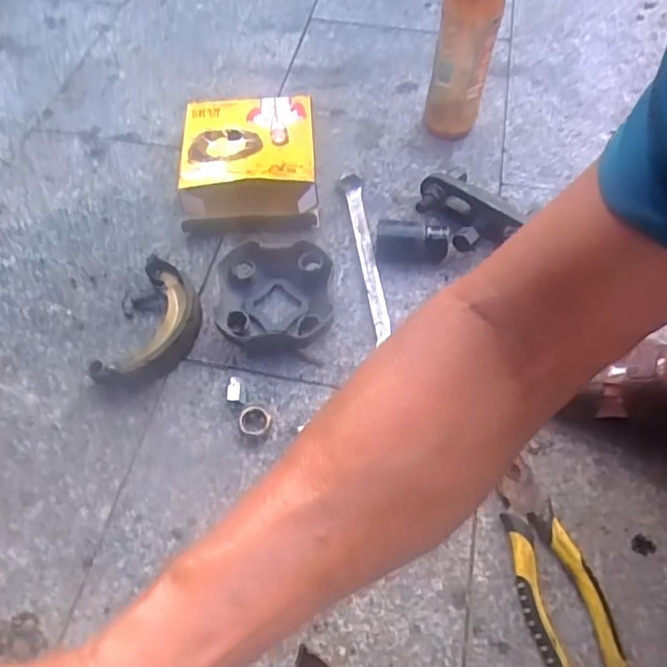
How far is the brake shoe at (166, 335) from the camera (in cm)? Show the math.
Edges: (168, 261), (100, 384)
True size across the line of sight ≈ 13.9 cm
Size in pixels = √((168 - 100)² + (384 - 261)²) = 141 px
Focal length ≈ 570 px
Distance = focal length × true size / size in pixels = 570 × 13.9 / 141 = 56.2 cm
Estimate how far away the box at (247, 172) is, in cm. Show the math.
Edges: (179, 163), (315, 163)
True size across the line of sight ≈ 16.1 cm
Size in pixels = 315 - 179 = 136 px
Distance = focal length × true size / size in pixels = 570 × 16.1 / 136 = 67.5 cm
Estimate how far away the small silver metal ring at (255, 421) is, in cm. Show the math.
Edges: (238, 421), (272, 421)
True size across the line of sight ≈ 3.1 cm
Size in pixels = 272 - 238 = 34 px
Distance = focal length × true size / size in pixels = 570 × 3.1 / 34 = 52.0 cm
